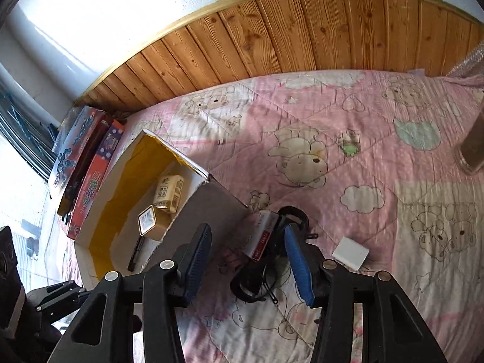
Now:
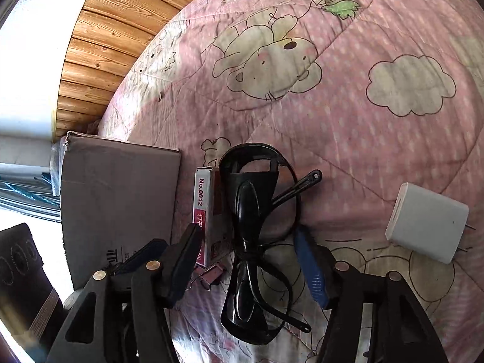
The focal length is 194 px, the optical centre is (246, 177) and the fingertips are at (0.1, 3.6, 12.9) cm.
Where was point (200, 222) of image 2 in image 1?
[261, 239]
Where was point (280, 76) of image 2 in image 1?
[305, 175]
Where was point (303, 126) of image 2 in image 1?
[308, 202]
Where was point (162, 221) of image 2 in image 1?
[217, 223]
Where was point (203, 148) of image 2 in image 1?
[251, 193]
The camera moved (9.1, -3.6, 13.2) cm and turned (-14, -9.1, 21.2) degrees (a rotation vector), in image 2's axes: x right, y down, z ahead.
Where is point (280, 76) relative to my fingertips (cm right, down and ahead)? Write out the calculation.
In image 1: (305, 175)
Lens distortion: large, but it has little effect on this depth
Without the rotation = (305, 175) rotated by (14, 9.1, -21.2) degrees = (329, 96)
Disparity in x = 329 - 280 = 49 px
Pixels from centre = 329 - 246 = 83 px
Depth = (focal length * move right - pixels from centre * move ahead) / disparity = (194 * 9.1 - 83 * 13.2) / 49 = (1765.4 - 1095.6) / 49 = 669.8 / 49 = 13.7 cm
Right of the camera ≈ 2.6 cm
Down from the camera ≈ -8.0 cm
Offset = (right, down, depth) - fingertips = (2.6, -8.0, 13.7) - (0.1, 3.6, 12.9) = (2.5, -11.6, 0.8) cm
Is that point where the fingertips would close? no
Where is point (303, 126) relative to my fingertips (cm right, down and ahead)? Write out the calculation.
In image 1: (308, 202)
Lens distortion: too large to triangulate
Depth ≈ 11.9 cm
Right of the camera ≈ 3.7 cm
Down from the camera ≈ -3.4 cm
Offset = (right, down, depth) - fingertips = (3.7, -3.4, 11.9) - (0.1, 3.6, 12.9) = (3.6, -7.0, -1.0) cm
Is that point where the fingertips would close? no
